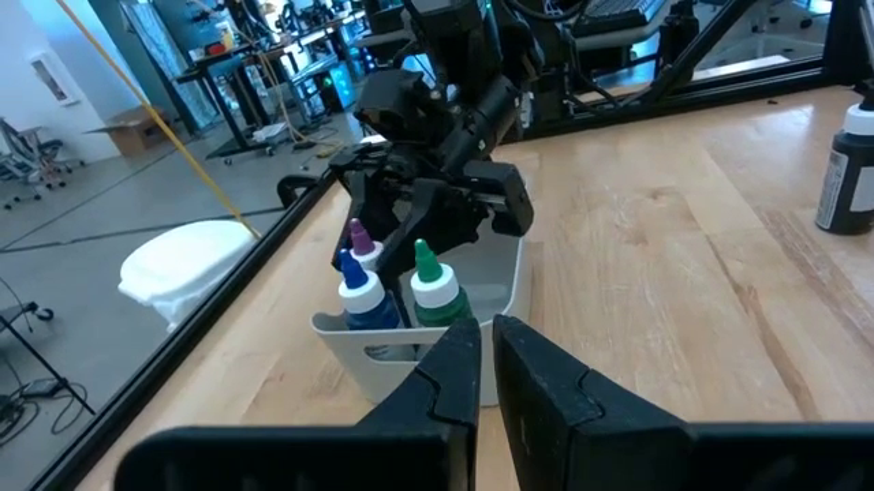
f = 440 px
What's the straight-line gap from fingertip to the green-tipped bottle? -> 15.7 centimetres
